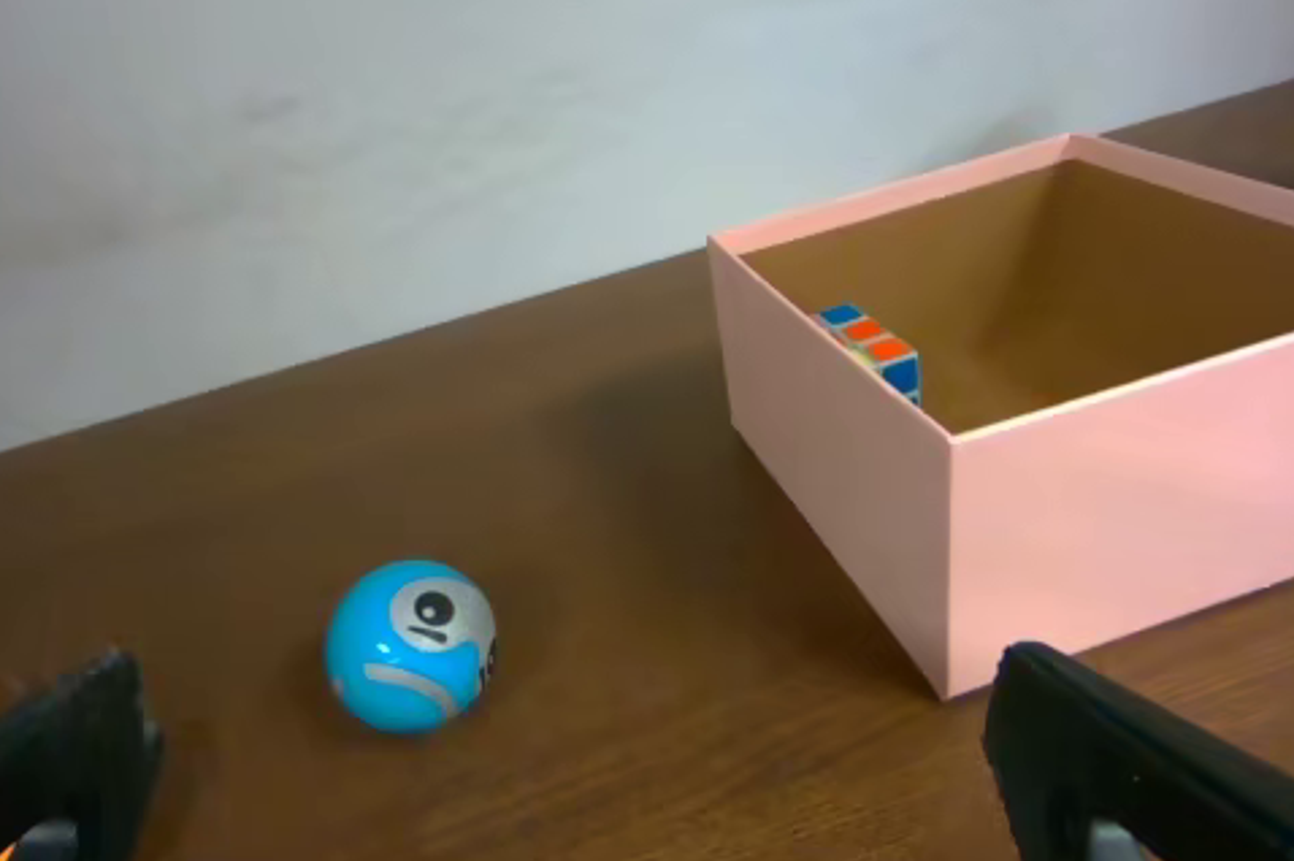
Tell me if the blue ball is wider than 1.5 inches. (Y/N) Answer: Y
